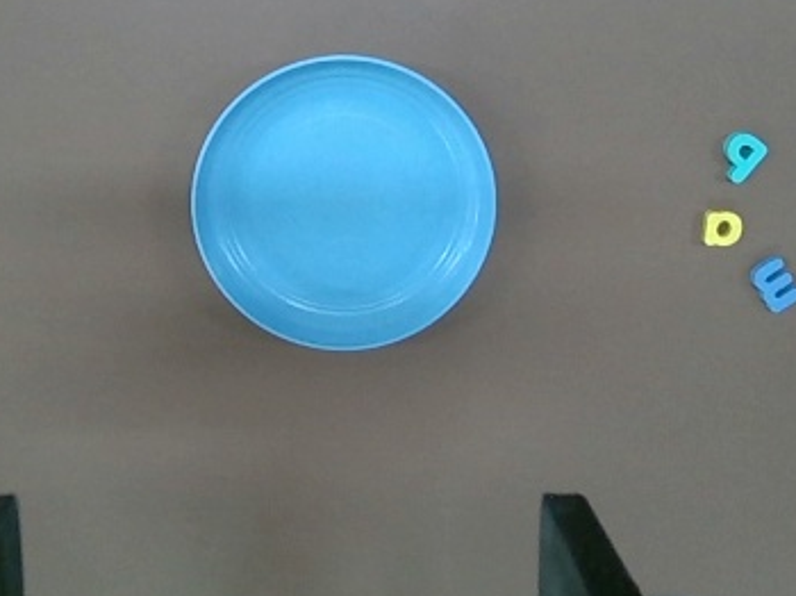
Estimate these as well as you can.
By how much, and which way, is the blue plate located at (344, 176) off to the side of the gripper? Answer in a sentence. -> I'd say 1.3cm to the right.
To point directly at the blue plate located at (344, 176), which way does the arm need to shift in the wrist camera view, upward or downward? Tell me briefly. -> Needs to go up.
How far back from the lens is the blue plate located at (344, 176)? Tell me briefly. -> 58.9cm.
